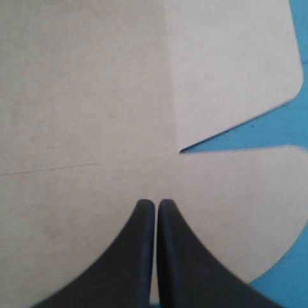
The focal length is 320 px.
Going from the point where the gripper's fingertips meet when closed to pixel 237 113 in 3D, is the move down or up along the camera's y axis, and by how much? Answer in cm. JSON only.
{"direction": "up", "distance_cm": 5.6}

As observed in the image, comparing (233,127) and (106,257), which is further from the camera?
(233,127)

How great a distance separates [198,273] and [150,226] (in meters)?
0.03

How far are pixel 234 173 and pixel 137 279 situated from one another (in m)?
0.17

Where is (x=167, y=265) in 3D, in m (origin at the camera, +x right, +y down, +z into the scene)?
(0.003, 0.028, 0.081)

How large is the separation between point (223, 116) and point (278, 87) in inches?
1.83

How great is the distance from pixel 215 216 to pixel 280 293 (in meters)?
0.06

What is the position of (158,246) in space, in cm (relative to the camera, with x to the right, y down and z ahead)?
(0.2, 3.0, 10.5)

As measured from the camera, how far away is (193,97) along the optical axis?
0.788 ft

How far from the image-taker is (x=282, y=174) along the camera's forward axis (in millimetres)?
227

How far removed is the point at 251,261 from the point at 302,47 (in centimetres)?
16.1

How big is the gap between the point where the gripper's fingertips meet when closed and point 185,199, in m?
0.11

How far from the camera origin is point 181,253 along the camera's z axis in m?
0.08

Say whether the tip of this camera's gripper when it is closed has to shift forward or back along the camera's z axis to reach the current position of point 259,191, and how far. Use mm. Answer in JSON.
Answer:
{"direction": "forward", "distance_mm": 103}

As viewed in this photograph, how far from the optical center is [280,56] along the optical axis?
0.24 m

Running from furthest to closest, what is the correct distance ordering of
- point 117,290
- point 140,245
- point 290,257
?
1. point 290,257
2. point 140,245
3. point 117,290

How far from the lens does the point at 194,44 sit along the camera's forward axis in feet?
0.81

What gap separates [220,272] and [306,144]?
7.20 inches

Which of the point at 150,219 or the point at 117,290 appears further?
the point at 150,219

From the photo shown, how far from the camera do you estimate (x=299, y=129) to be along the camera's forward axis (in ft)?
0.76

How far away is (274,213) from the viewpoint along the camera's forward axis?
22.4 centimetres

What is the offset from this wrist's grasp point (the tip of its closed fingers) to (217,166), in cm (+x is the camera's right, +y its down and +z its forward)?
(4.6, -1.8, 10.8)

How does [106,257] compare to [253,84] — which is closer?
[106,257]

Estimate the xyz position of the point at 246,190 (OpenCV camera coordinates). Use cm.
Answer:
(6.5, 2.6, 22.8)

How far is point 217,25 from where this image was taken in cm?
24.8

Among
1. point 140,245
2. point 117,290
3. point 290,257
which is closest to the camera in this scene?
point 117,290

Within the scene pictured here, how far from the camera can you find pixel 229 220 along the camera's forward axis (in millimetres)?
226
